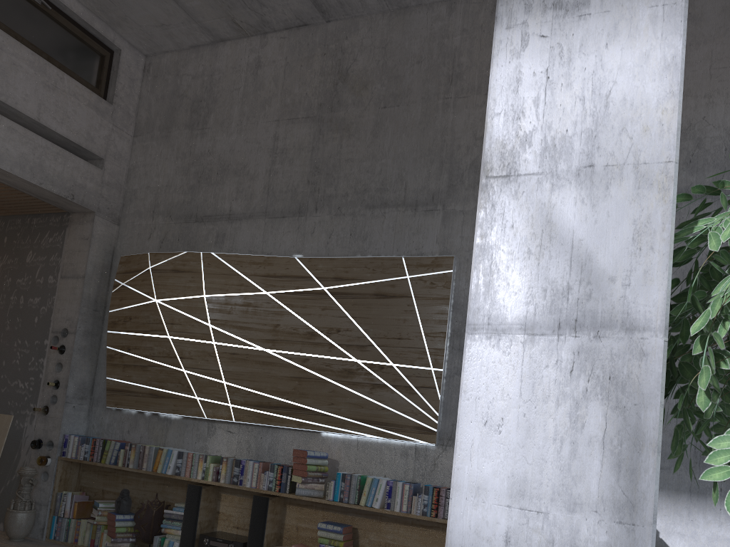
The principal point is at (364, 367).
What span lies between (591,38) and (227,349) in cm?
458

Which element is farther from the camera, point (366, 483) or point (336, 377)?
point (336, 377)

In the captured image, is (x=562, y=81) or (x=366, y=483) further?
(x=366, y=483)

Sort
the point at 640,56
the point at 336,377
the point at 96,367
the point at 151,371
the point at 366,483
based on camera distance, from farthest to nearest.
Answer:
the point at 96,367
the point at 151,371
the point at 336,377
the point at 366,483
the point at 640,56

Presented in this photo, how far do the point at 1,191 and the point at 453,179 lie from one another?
4309mm

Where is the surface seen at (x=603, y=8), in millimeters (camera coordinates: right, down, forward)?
(521, -784, 1366)

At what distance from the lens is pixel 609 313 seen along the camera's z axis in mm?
1274

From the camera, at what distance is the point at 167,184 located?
6.39 meters

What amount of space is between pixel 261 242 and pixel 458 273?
6.35ft

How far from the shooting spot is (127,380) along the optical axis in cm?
605

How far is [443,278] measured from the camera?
198 inches

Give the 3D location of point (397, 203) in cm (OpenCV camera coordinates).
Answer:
(28, -140, 531)

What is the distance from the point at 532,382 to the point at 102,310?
236 inches

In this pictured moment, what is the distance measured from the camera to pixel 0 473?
248 inches

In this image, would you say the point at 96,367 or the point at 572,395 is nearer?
the point at 572,395

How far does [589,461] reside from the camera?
1249mm

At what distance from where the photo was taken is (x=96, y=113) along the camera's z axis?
6227mm

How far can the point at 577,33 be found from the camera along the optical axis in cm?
138

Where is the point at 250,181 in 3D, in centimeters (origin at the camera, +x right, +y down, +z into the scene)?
(-109, -177, 597)

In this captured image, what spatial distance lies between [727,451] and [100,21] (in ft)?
23.0

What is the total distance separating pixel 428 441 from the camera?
489cm

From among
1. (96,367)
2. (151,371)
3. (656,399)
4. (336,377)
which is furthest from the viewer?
(96,367)

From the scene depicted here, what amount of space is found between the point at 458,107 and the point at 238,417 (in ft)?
10.7
